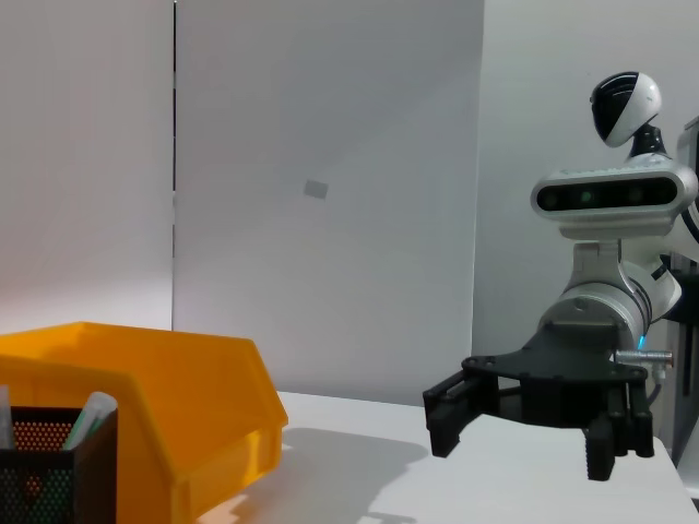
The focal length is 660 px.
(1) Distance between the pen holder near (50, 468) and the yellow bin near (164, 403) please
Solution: around 24.8cm
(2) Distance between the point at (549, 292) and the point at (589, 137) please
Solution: around 61.5cm
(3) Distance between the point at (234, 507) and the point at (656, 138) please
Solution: around 170.8cm
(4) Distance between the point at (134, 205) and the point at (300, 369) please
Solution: around 29.0cm
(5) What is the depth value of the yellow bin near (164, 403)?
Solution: around 55.3cm
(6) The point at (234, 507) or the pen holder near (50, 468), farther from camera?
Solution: the point at (234, 507)
